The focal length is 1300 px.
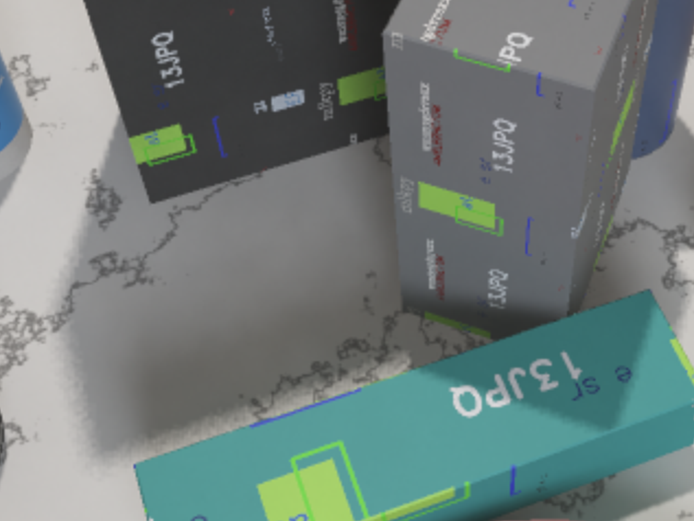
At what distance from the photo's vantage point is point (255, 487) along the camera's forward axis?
43.1cm

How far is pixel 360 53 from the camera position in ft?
1.669

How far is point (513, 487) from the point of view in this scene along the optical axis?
44.1 cm

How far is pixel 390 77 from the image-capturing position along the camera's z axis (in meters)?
0.392

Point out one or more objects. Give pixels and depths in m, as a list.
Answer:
- box [522, 86]: 0.370 m

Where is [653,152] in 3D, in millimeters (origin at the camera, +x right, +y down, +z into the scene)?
(128, -45, 536)

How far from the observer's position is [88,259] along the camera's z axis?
53.2 centimetres

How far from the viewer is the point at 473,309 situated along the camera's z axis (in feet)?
1.589

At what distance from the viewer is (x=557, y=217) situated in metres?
0.416

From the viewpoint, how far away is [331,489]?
16.88 inches
